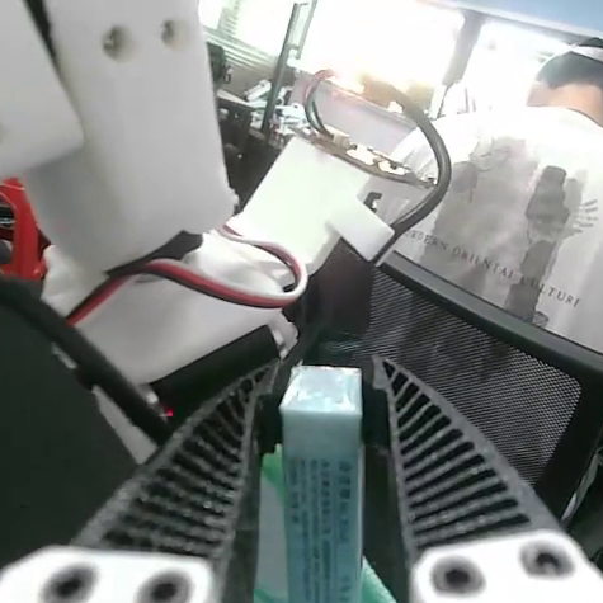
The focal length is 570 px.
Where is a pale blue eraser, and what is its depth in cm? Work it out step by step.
Location: (338, 488)
Edge pixels: (286, 488), (361, 487)
Apparent size = √((361 - 286)² + (488 - 487)²) = 75 px
Real size ≈ 1.6 cm
Depth = focal length × real size / apparent size = 570 × 1.6 / 75 = 12.2 cm
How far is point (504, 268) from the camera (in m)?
0.791
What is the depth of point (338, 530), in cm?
12.6
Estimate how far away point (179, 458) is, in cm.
9.8
